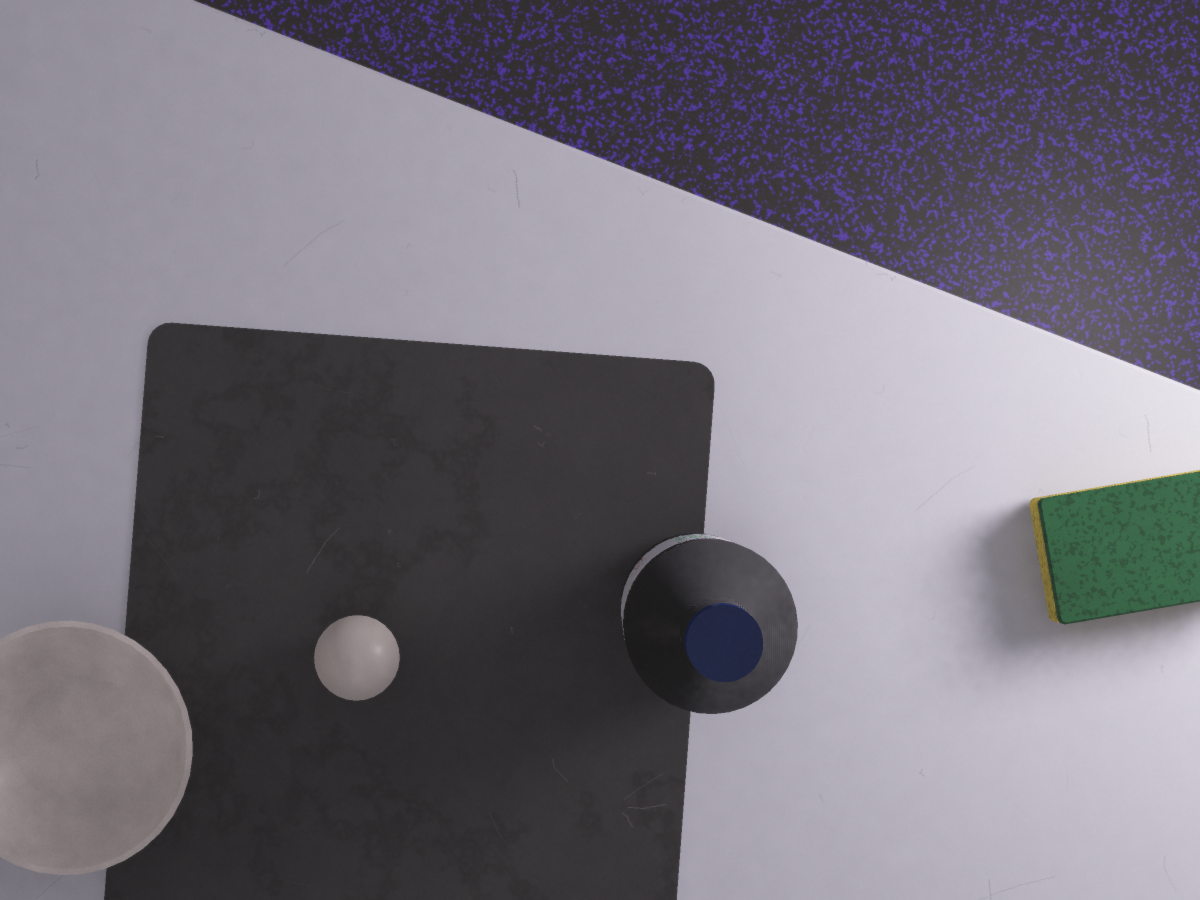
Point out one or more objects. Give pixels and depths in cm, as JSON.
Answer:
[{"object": "bowl", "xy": [86, 747], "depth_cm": 122.6}, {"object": "bottle", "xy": [707, 623], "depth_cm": 93.1}]

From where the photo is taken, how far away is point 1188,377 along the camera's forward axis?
6.545ft

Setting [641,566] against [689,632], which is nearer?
[689,632]

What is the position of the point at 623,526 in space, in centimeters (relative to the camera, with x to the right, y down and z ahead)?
(1.2, 3.9, 123.2)

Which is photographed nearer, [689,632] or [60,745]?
[689,632]

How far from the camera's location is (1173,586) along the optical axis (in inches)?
47.32

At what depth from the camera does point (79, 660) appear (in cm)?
122.1

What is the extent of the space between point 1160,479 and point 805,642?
19.7 cm

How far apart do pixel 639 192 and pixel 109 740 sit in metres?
0.391

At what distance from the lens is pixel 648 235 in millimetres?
1235

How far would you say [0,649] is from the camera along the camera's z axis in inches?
47.09

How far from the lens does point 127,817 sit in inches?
47.83

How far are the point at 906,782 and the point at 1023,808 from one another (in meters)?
0.062

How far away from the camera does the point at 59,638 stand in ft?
3.958

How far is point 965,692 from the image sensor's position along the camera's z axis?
1.231 m

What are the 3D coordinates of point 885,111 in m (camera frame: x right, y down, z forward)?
(0.238, -0.282, 1.999)

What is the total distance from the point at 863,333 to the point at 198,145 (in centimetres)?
35.6

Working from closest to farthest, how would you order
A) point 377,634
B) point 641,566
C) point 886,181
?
point 641,566, point 377,634, point 886,181
